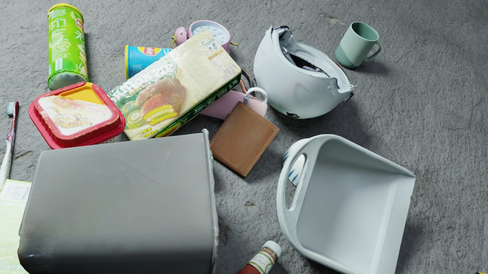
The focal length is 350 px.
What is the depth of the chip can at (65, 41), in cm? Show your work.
Edges: (60, 3), (67, 86)
Physical size across the line of sight ≈ 16.8 cm
Size in pixels = √((67 − 60)² + (86 − 3)²) = 83 px
Depth = focal length × physical size / size in pixels = 350 × 16.8 / 83 = 70.8 cm
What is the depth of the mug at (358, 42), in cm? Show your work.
Edges: (370, 26), (345, 67)
Physical size across the line of sight ≈ 13.6 cm
Size in pixels = √((370 − 345)² + (67 − 26)²) = 48 px
Depth = focal length × physical size / size in pixels = 350 × 13.6 / 48 = 99.2 cm
